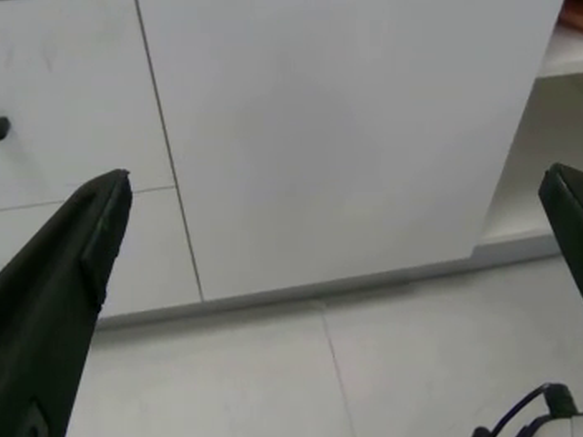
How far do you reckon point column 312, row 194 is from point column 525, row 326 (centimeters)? 44.2 centimeters
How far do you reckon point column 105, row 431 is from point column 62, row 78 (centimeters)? 48.1 centimeters
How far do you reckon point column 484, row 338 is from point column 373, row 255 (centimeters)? 24.0 centimeters
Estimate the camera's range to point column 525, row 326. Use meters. 0.842 meters
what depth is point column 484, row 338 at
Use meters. 0.829 meters
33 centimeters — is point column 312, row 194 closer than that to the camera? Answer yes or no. no
